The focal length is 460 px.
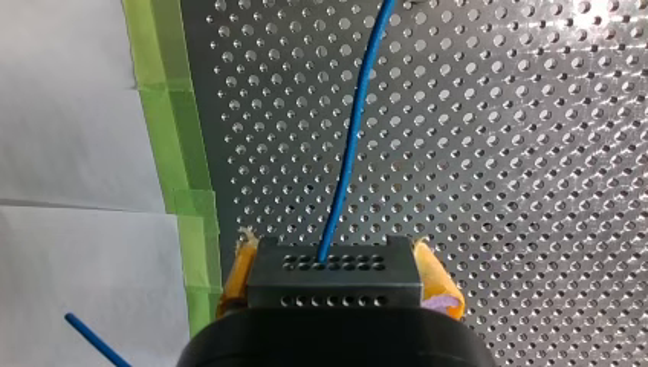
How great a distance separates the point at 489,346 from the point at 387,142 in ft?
0.78

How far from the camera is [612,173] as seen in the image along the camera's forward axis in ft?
1.27

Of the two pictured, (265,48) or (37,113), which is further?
(37,113)

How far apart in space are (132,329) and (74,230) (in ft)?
0.43

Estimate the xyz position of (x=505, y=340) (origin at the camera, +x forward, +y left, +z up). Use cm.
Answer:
(46.0, -17.8, -14.3)

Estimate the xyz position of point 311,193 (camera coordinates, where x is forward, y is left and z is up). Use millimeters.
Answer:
(426, 14, 3)

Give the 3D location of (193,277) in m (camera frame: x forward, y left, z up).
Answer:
(0.476, 0.137, -0.084)

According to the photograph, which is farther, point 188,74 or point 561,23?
point 188,74

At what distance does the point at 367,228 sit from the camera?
432 millimetres

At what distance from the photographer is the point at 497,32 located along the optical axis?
0.36m

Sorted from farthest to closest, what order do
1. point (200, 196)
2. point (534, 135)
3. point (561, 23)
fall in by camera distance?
point (200, 196) → point (534, 135) → point (561, 23)

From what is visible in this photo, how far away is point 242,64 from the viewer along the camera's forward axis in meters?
0.39

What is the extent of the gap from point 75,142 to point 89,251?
0.391 ft

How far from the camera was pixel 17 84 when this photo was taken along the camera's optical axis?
16.69 inches

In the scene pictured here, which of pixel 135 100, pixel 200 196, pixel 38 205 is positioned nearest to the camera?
pixel 135 100

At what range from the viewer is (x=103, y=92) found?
41.5 cm

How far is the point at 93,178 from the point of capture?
0.45 m

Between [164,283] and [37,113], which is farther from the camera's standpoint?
[164,283]

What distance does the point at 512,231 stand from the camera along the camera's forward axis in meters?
0.42

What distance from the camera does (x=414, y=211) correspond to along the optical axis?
42.1 centimetres

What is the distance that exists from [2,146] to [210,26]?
0.824 ft

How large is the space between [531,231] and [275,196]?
9.23 inches

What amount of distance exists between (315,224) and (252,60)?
0.16 meters
